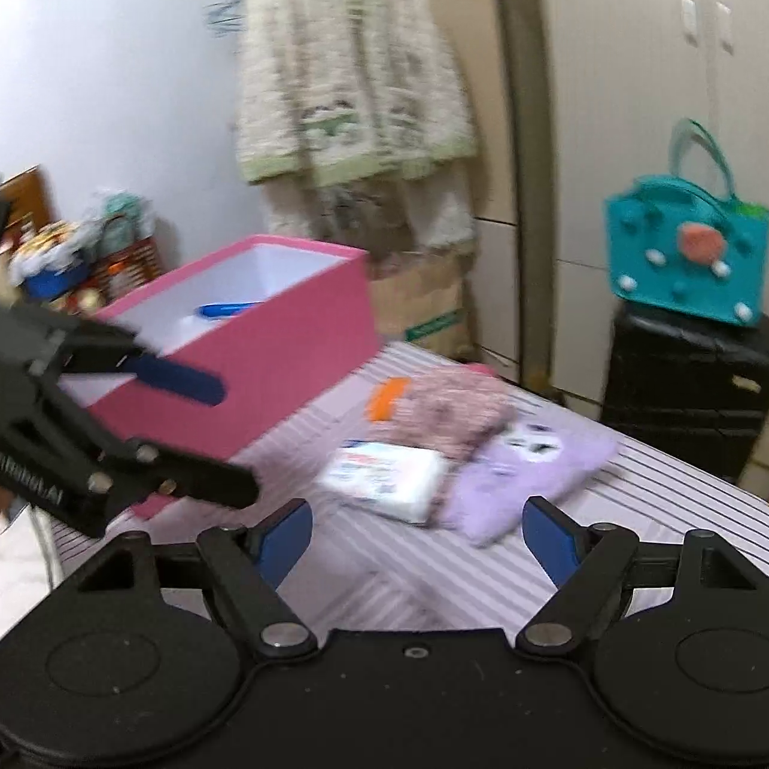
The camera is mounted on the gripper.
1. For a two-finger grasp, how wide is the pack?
4.6 centimetres
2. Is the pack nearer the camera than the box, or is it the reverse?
the pack
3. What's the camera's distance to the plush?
26.3 centimetres
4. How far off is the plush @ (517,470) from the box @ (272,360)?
21.1 centimetres
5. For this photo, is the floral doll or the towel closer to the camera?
the floral doll
